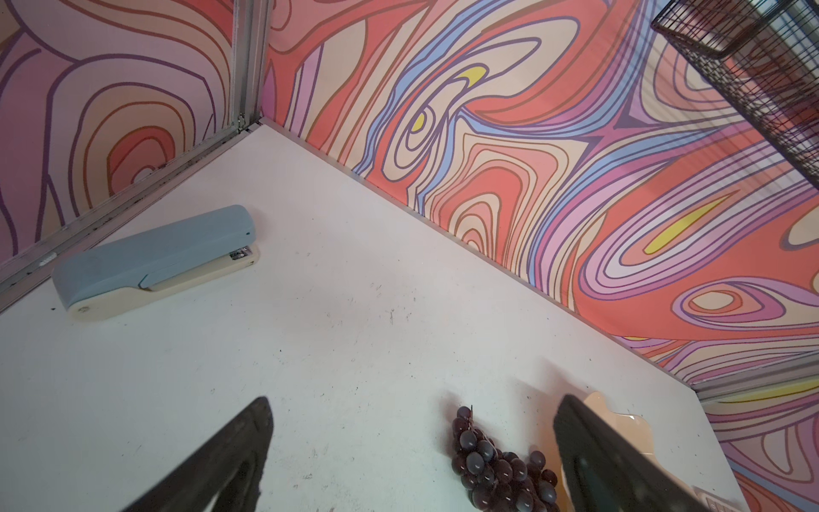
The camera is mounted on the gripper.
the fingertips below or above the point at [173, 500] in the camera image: Above
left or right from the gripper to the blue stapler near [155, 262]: Left
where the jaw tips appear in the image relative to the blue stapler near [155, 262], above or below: Below
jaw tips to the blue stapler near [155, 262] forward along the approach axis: 6.0in
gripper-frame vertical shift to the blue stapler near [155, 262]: 1.2in down
